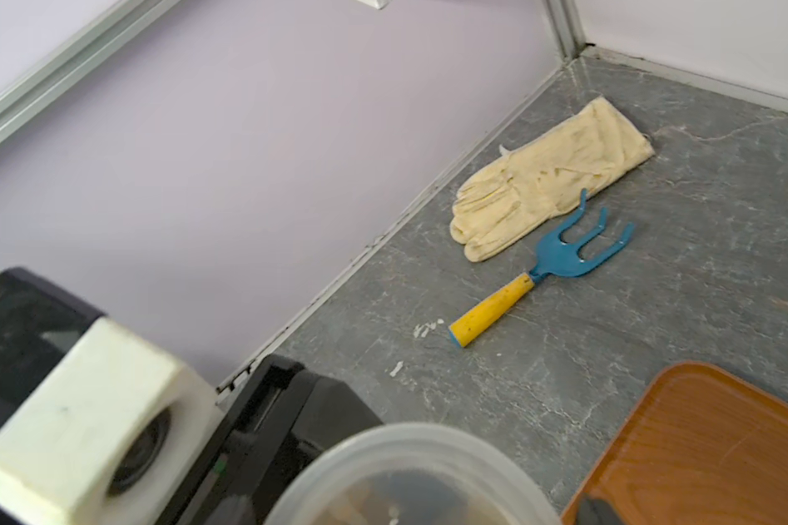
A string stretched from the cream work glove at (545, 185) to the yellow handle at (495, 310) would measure 17 cm.
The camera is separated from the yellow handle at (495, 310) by 59 cm.
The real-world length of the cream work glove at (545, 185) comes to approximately 25 cm.
